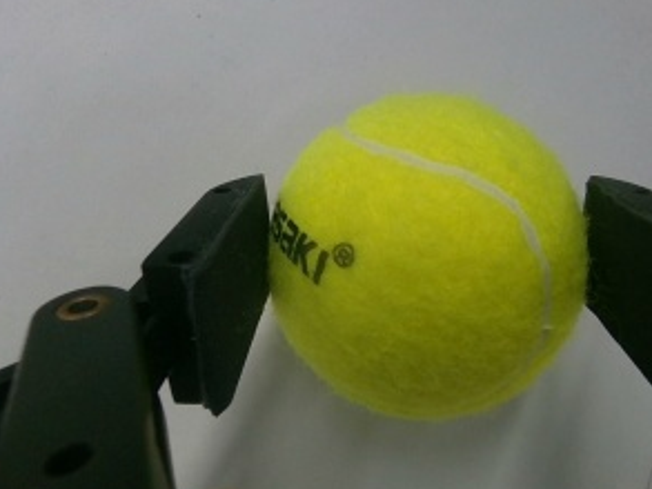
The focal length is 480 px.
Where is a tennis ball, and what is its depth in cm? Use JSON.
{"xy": [428, 245], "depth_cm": 6.7}
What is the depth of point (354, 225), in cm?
6.8
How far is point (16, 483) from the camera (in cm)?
4.6
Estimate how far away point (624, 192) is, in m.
0.095
